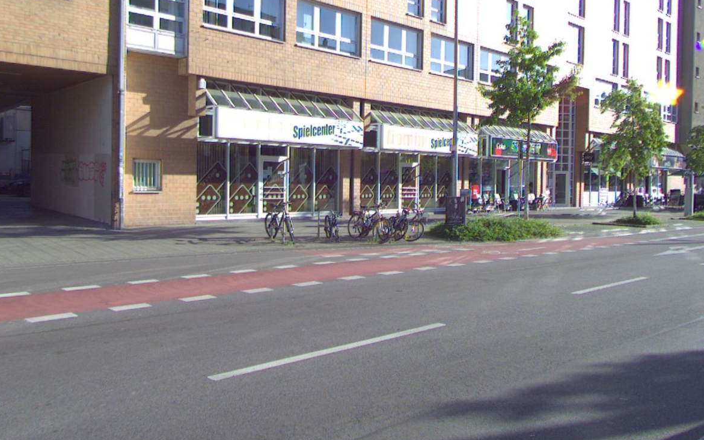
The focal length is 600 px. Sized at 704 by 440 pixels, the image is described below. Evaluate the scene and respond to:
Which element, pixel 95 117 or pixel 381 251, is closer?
pixel 381 251

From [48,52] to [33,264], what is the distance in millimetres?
6958

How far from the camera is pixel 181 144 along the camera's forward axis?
19.0m

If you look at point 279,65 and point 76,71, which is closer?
point 76,71

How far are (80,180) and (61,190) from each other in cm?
187

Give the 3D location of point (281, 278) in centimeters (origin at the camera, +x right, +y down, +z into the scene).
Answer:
(-116, 92, 978)

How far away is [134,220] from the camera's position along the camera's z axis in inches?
711

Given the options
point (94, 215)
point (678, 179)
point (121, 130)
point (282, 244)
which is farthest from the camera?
point (678, 179)

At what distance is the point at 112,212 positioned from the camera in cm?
1694

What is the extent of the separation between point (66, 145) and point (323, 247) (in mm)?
10624

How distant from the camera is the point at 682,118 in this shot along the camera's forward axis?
160 feet

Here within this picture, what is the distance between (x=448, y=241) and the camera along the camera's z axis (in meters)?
17.6

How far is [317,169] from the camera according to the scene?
25.8 metres

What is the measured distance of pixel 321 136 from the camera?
71.0ft

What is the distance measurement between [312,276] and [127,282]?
3.01 metres

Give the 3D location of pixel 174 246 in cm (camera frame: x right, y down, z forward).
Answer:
(-424, 61, 1400)

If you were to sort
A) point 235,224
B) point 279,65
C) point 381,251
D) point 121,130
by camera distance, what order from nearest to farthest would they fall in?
1. point 381,251
2. point 121,130
3. point 235,224
4. point 279,65

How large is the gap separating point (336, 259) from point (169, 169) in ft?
28.7

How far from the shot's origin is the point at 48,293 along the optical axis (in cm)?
815

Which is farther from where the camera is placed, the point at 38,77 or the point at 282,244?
the point at 38,77

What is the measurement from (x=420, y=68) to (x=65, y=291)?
2051 centimetres

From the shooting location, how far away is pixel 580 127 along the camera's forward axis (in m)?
38.2

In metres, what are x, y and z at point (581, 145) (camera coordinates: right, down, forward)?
(14.28, -4.51, 38.31)
